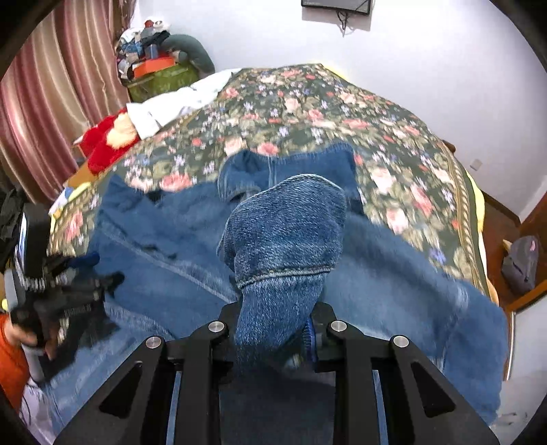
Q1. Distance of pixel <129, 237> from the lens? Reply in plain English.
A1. Along the camera's viewing axis, pixel <129, 237> is 22.7cm out.

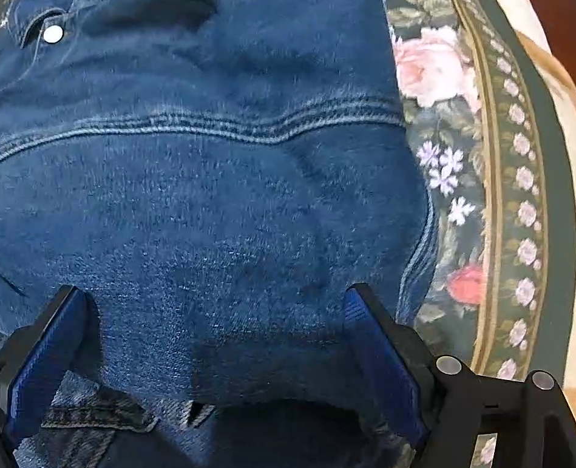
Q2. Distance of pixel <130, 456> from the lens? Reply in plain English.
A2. Along the camera's viewing axis, pixel <130, 456> is 10.0cm out.

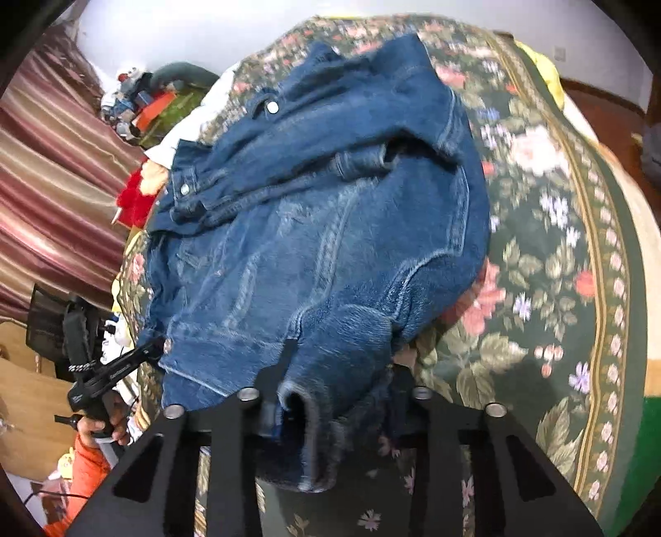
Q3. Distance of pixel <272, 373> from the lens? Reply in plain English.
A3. Along the camera's viewing axis, pixel <272, 373> is 9.0cm out.

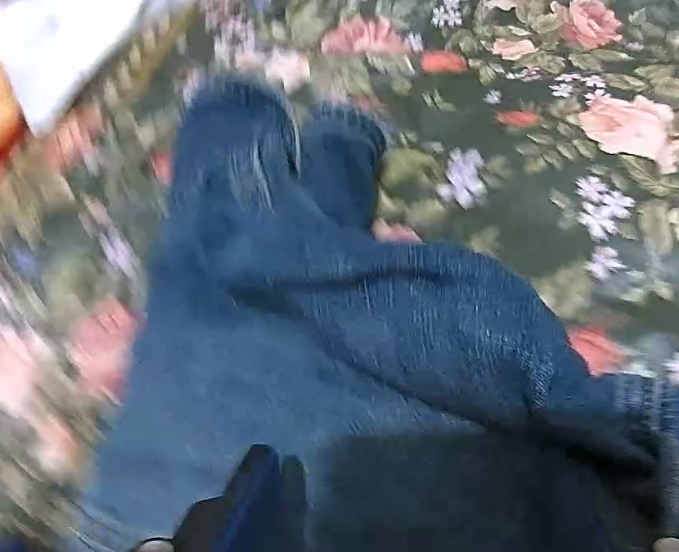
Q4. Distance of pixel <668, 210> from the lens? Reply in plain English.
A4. Along the camera's viewing axis, pixel <668, 210> is 16.9cm out.

